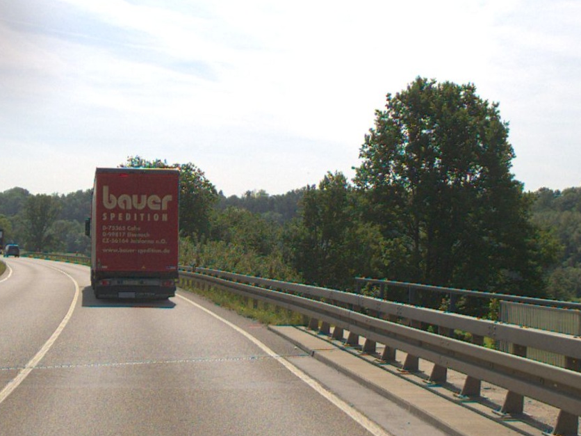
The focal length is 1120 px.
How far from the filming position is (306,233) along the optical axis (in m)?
76.4

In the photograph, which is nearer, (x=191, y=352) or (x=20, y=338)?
(x=191, y=352)

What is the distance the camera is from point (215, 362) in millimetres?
16169

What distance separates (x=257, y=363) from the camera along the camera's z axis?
52.2 feet

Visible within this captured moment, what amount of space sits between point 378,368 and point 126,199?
63.6 feet

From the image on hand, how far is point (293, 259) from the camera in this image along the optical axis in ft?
256

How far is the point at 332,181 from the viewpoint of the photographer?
7844 cm

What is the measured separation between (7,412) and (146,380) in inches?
128

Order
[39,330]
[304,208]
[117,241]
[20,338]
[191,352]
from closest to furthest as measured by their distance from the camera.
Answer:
[191,352] → [20,338] → [39,330] → [117,241] → [304,208]

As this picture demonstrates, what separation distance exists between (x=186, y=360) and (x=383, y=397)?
4577mm

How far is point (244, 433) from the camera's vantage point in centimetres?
970

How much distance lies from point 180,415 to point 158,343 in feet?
26.5

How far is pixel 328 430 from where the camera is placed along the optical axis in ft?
32.5

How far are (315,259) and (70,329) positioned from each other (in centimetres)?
5625

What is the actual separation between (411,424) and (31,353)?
8.12m

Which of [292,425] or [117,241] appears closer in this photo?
[292,425]

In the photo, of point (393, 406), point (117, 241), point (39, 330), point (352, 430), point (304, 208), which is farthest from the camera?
point (304, 208)

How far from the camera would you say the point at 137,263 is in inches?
1304

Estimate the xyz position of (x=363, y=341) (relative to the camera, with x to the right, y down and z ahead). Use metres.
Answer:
(1.23, 2.01, 19.31)

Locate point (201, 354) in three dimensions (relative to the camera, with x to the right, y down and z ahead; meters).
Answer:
(-1.37, 2.01, 17.28)

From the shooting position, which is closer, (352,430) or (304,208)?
(352,430)

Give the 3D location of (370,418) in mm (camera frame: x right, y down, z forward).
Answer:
(762, 1821, 10773)

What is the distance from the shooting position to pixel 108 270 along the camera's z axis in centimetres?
3307
